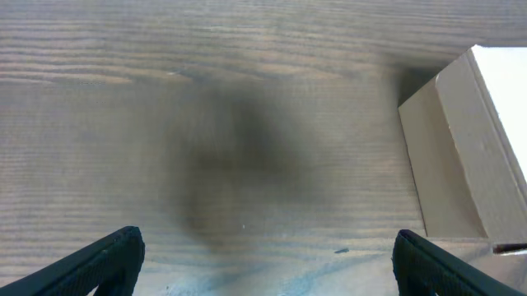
The gripper-frame move from the fingertips to the box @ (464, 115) is 149 mm to the right, 7 mm up and 119 mm forward.
